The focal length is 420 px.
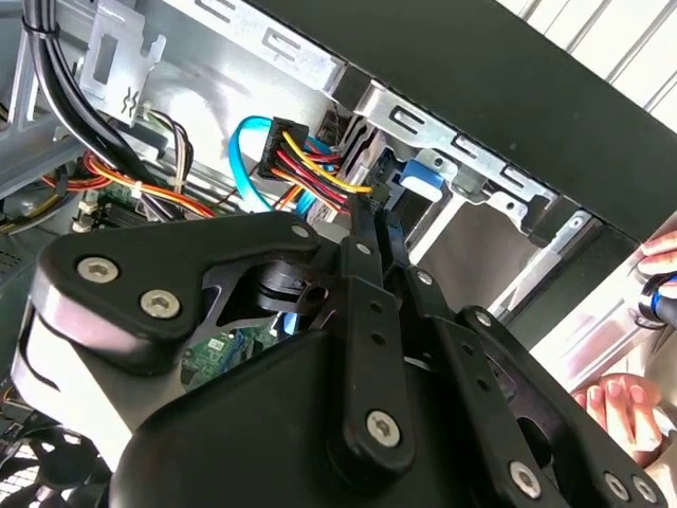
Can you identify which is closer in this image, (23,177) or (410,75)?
(410,75)

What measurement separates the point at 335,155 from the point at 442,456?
0.171m

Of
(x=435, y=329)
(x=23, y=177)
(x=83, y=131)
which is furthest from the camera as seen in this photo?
(x=23, y=177)

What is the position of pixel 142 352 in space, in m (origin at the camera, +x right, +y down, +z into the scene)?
(-0.031, 0.016, 0.067)

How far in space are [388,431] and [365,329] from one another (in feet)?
0.078

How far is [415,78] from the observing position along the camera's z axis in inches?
5.11

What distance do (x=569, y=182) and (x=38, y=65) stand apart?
0.207 meters

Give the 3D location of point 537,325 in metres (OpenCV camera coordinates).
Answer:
(0.086, 0.031, 0.178)

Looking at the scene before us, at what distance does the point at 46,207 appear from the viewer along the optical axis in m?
0.310

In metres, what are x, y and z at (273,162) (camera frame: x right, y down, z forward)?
(-0.028, -0.039, 0.181)

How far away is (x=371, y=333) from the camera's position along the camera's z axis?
85 mm

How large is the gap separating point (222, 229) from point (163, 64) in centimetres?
24.3

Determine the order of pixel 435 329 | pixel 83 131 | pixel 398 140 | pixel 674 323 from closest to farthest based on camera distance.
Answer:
pixel 435 329
pixel 398 140
pixel 83 131
pixel 674 323

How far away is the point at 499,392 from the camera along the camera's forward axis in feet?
0.280

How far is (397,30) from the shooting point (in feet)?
0.404

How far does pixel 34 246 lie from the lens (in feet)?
1.063

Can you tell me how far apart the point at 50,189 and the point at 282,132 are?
0.237 metres

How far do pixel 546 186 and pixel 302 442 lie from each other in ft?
0.429

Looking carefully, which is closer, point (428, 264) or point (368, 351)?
point (368, 351)

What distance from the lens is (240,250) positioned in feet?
0.309

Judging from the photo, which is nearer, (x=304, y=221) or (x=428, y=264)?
(x=304, y=221)

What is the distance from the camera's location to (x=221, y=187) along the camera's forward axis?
32.9 cm

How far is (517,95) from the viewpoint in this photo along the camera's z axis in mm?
132
